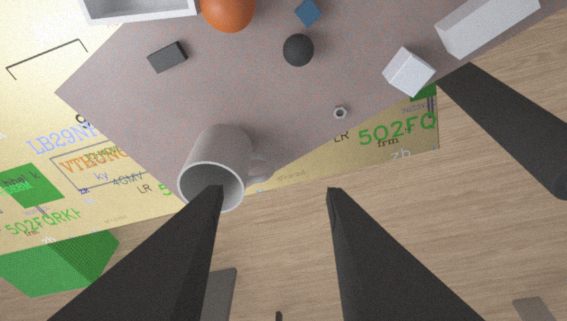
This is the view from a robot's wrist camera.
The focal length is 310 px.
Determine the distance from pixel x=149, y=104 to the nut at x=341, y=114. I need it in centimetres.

about 26 cm

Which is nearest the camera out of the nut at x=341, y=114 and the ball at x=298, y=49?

the ball

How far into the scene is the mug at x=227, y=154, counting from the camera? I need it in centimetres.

about 37 cm

